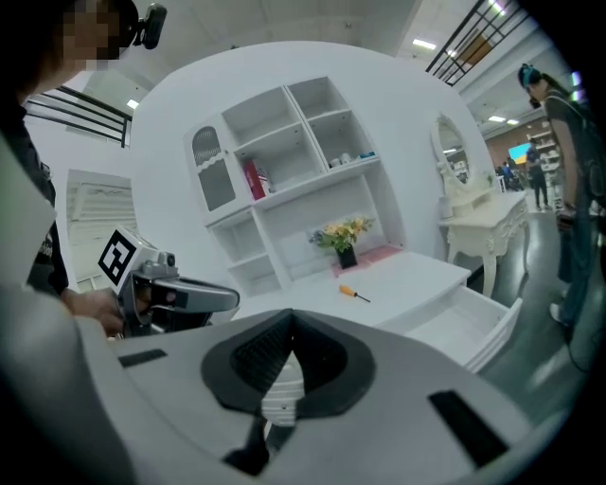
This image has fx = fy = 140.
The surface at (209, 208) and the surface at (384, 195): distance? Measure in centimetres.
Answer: 97.8 centimetres
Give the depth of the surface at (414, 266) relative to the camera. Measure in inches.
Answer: 20.3 inches
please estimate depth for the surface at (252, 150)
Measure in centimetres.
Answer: 71.0 centimetres
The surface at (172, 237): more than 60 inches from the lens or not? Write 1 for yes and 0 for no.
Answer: 0
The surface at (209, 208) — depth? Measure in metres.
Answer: 0.700 metres
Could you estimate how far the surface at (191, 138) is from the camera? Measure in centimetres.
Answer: 64.5 centimetres
